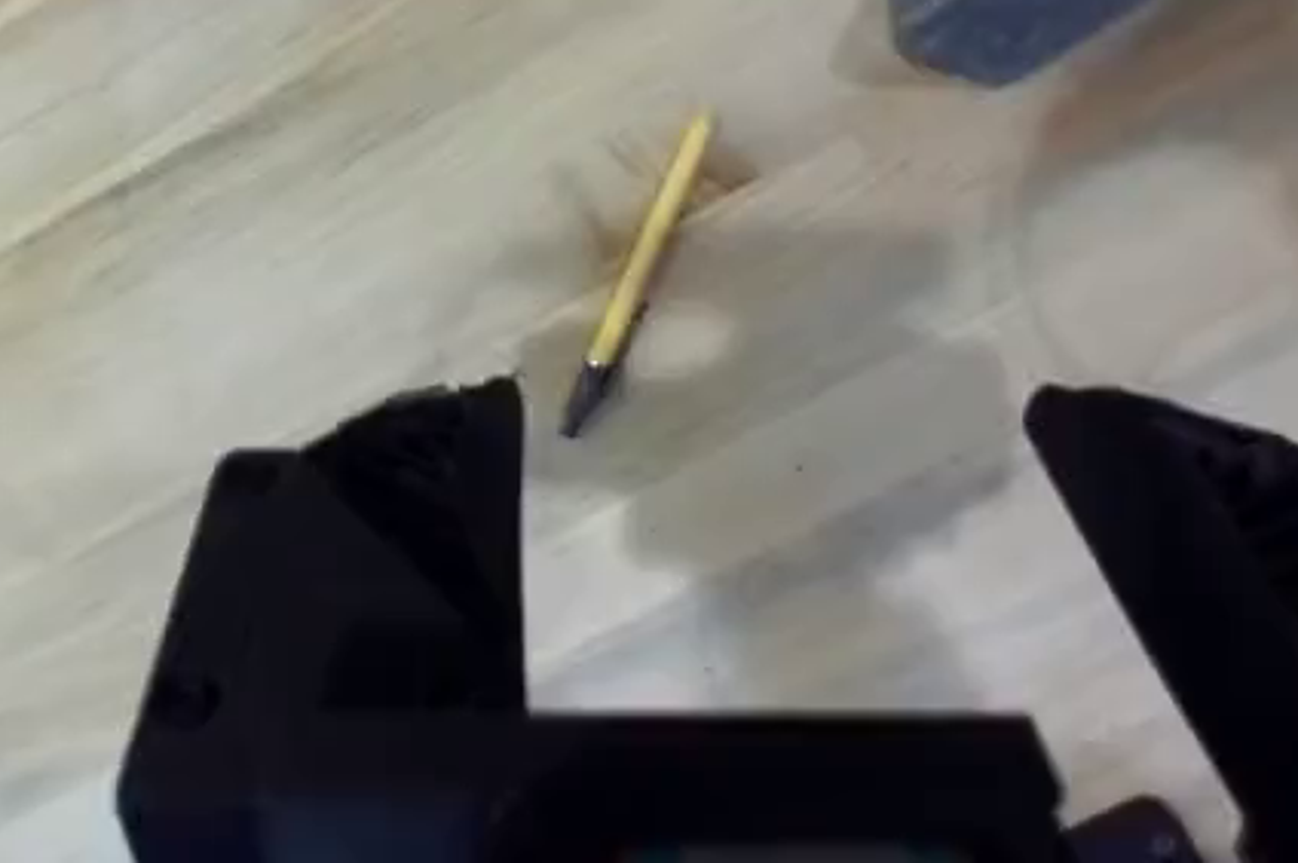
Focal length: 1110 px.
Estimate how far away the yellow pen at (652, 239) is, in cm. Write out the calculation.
Real size: about 14.3 cm
Opposite edges: (572, 435), (703, 115)
Size in the image = sqrt((703 - 572)^2 + (435 - 115)^2) = 346 px
Distance from the camera = focal length * real size / size in the image = 1110 * 14.3 / 346 = 45.9 cm
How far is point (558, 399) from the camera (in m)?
0.471
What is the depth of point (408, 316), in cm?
48.2
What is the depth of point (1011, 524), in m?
0.445
